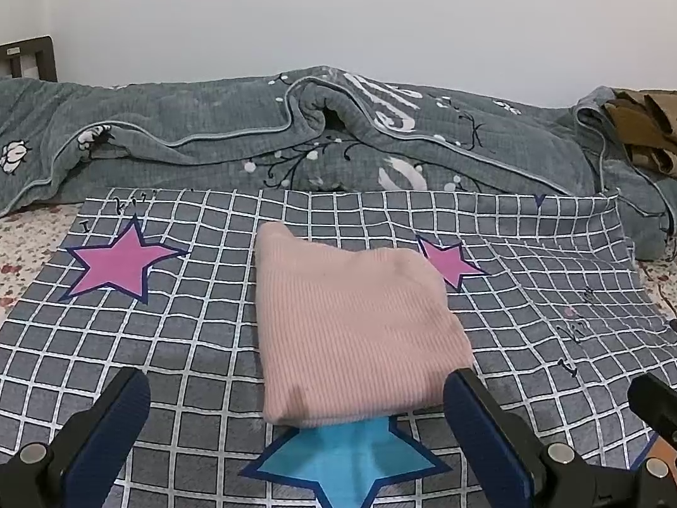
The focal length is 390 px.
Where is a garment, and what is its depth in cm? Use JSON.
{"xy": [360, 334], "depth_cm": 33.7}
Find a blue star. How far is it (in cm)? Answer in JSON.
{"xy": [342, 463], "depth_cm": 29.7}
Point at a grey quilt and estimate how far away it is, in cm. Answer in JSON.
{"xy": [2, 146], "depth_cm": 58.9}
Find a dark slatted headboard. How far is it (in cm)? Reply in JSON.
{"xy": [40, 49], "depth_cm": 87.4}
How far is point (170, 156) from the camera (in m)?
0.637
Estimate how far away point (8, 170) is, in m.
0.585
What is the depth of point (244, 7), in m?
0.863
